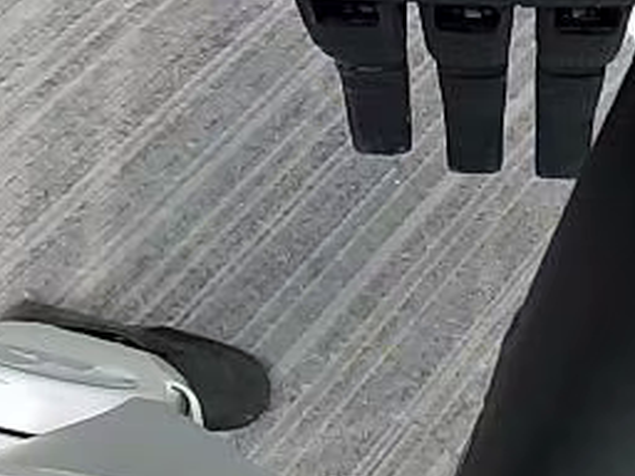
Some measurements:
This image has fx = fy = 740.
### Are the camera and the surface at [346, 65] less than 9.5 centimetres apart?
no

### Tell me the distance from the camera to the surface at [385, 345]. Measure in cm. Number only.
65.6

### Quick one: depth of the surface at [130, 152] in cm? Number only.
63.7

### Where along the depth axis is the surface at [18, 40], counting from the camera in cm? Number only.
63.1

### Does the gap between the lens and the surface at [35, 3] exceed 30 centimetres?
yes

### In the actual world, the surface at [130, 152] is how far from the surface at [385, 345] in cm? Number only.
25.4

